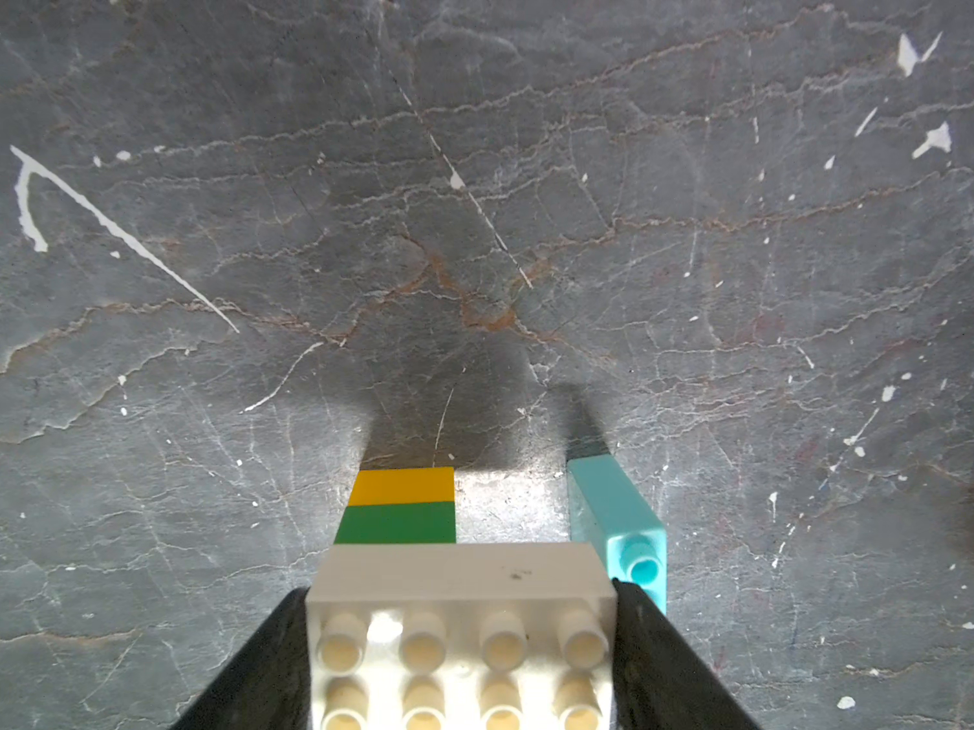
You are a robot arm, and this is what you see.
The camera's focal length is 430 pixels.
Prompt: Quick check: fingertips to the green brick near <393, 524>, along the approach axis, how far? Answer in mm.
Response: 26mm

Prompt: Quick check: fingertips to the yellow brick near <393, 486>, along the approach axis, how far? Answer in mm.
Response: 42mm

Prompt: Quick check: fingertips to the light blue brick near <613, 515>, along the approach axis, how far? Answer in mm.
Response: 25mm

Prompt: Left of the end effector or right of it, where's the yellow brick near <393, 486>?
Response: Left

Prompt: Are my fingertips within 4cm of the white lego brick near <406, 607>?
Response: Yes

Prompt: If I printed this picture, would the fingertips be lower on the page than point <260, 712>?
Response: No

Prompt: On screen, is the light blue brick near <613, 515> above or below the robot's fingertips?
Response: Above

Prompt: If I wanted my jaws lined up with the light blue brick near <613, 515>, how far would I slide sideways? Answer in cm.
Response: Right: 4.0cm

